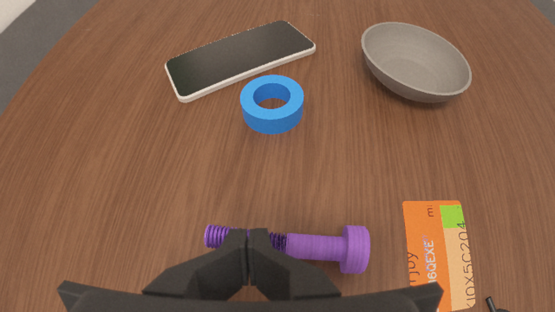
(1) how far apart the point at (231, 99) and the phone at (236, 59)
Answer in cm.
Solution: About 5.3 cm, straight-line.
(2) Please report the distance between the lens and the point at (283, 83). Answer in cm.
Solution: About 24.1 cm from the camera.
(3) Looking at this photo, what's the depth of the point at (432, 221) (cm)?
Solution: The point at (432, 221) sits about 18.5 cm away.
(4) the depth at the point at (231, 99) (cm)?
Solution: The camera is 25.9 cm from the point at (231, 99).
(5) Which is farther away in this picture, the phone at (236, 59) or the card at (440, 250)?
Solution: The phone lies farther out.
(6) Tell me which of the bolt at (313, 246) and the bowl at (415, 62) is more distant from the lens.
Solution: That's the bowl.
